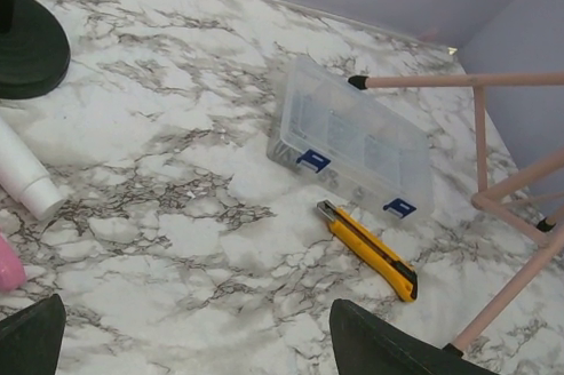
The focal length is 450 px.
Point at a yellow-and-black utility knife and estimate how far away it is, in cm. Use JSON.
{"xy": [364, 244], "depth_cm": 46.6}
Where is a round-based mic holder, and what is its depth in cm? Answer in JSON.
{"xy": [8, 41], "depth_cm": 36.1}
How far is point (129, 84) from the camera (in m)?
0.43
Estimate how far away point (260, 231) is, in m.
0.43
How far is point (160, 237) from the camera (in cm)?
37.5
